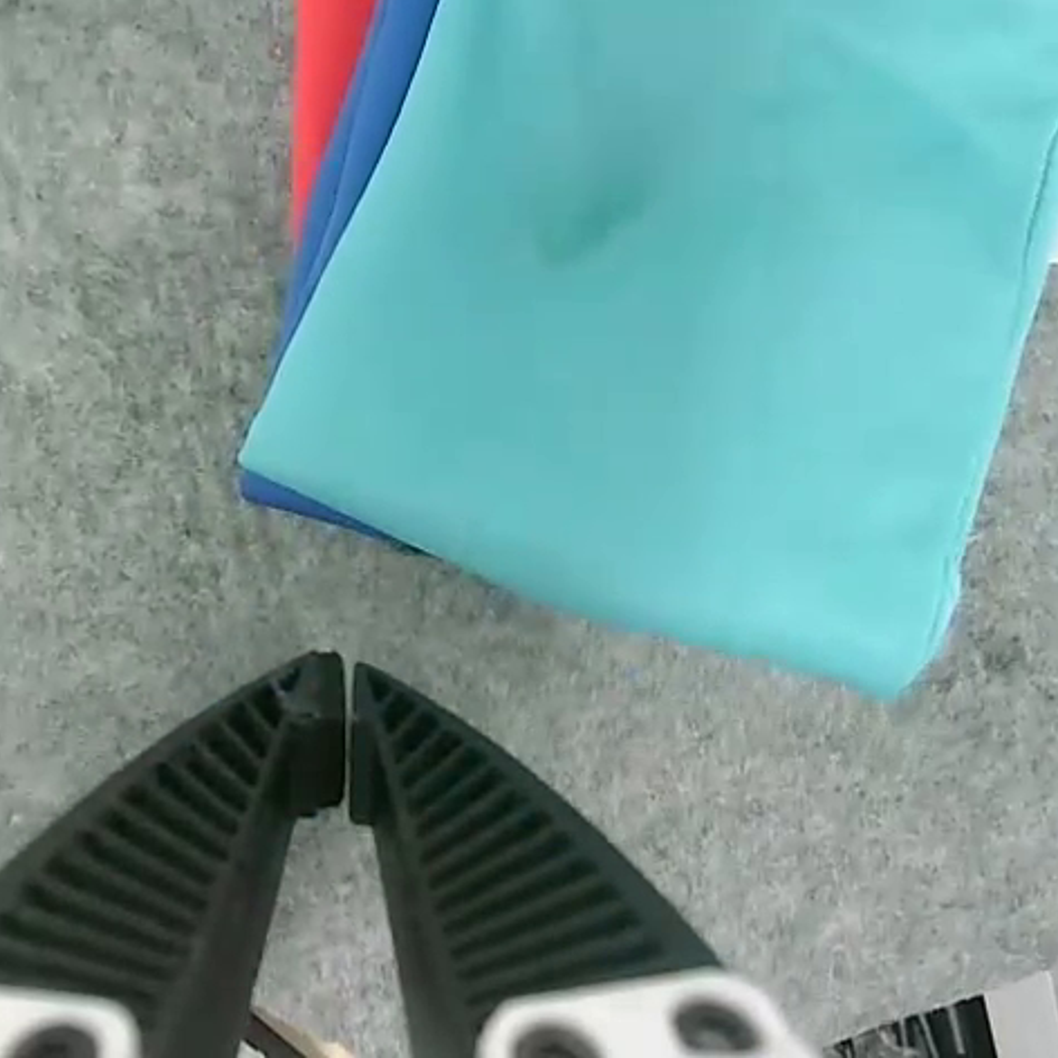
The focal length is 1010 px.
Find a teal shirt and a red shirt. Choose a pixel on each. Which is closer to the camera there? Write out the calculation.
Teal shirt: at (682, 321), depth ≈ 20.0 cm
Red shirt: at (332, 72), depth ≈ 23.7 cm
Depths: 20.0 < 23.7
Answer: teal shirt
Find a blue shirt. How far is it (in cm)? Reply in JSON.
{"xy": [350, 182], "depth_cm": 21.9}
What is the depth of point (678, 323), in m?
0.200
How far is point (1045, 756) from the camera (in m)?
0.306
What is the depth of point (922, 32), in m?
0.190
